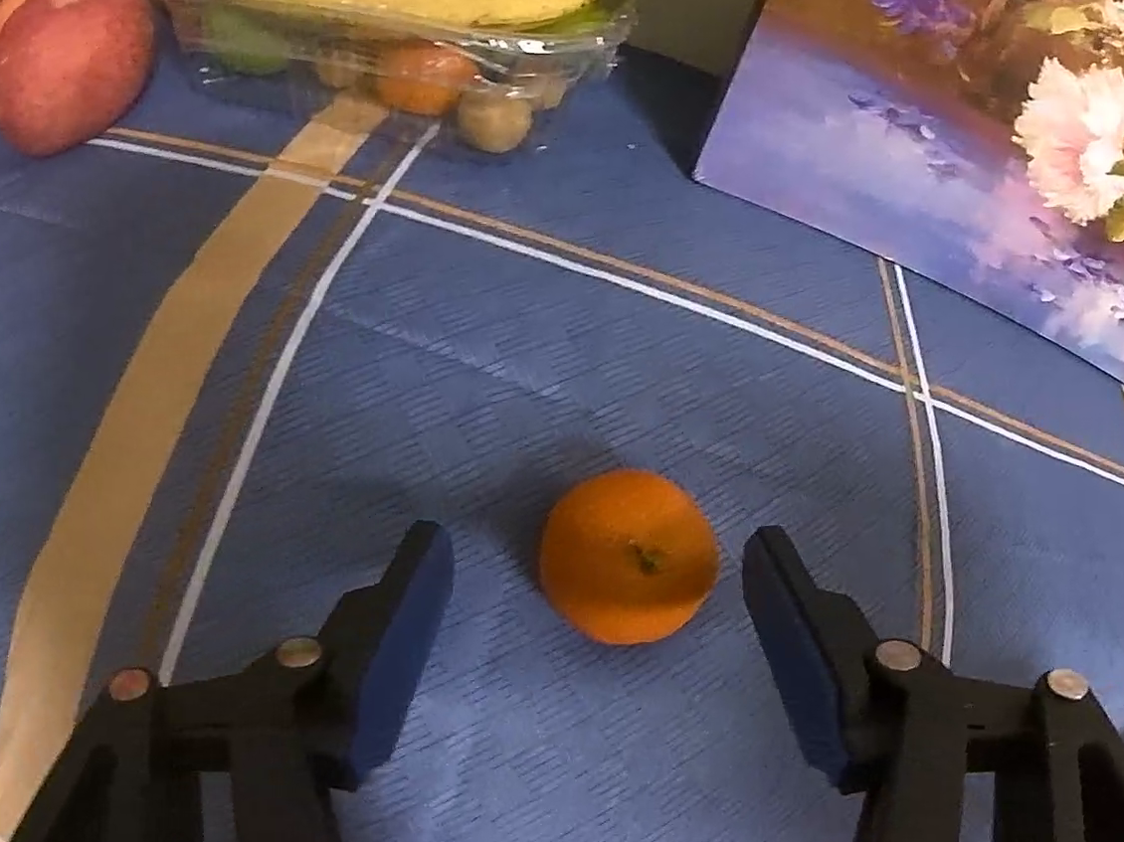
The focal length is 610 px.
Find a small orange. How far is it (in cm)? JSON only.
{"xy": [626, 557], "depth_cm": 11.8}
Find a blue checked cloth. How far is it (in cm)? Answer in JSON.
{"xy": [582, 316], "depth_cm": 17.9}
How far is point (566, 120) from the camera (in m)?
0.232
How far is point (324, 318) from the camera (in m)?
0.157
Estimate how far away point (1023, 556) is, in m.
0.175
